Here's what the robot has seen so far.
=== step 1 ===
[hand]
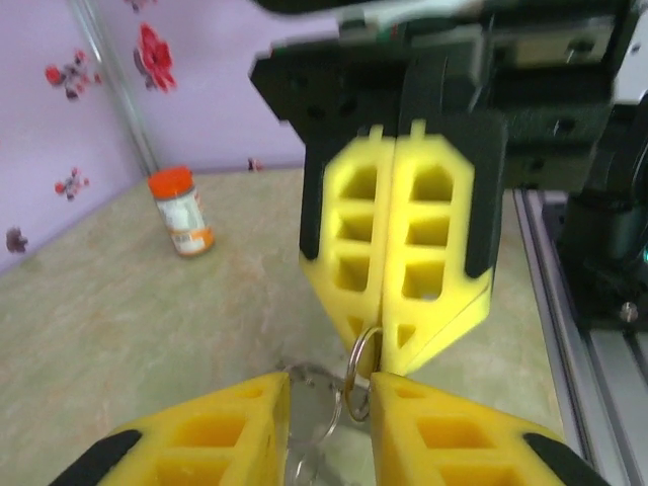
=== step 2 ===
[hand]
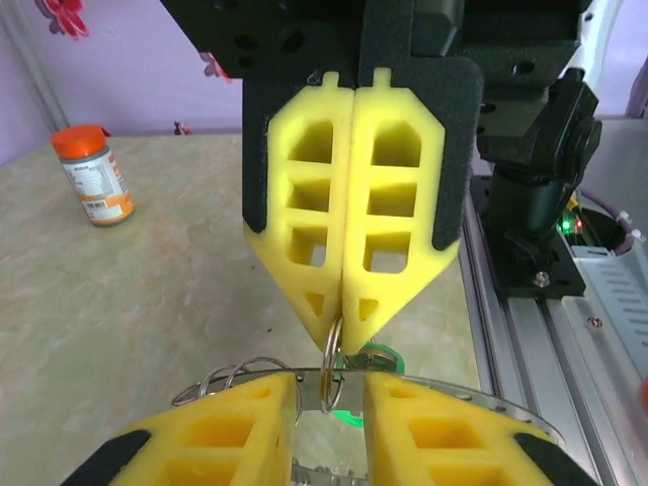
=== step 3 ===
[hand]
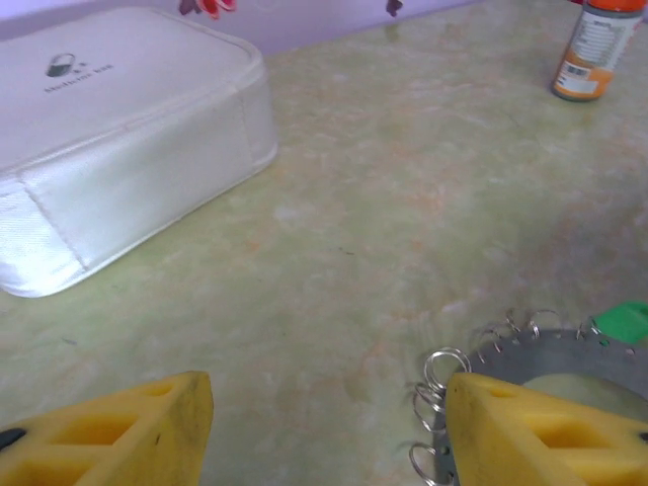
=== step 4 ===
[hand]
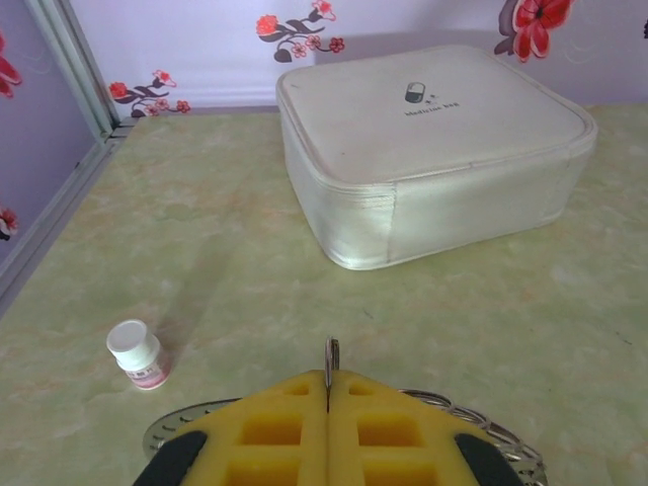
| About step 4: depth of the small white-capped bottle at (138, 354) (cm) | 25 |
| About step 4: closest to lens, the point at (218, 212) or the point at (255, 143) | point at (218, 212) |
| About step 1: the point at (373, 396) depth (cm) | 8 |
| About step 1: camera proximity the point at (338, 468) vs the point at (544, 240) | point at (338, 468) |
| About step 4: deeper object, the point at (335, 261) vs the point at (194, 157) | point at (194, 157) |
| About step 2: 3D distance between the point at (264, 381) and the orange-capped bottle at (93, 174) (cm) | 44 |
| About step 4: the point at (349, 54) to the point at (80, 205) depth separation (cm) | 10 |
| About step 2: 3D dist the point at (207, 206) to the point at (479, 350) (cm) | 35 |
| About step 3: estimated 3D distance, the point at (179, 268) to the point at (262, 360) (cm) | 10 |
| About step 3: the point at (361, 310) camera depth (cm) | 26 |
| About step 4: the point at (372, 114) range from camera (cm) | 36 |
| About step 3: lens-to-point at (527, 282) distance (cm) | 27 |
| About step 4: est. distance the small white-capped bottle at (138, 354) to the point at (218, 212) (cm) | 19 |
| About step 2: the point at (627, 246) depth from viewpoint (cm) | 37 |
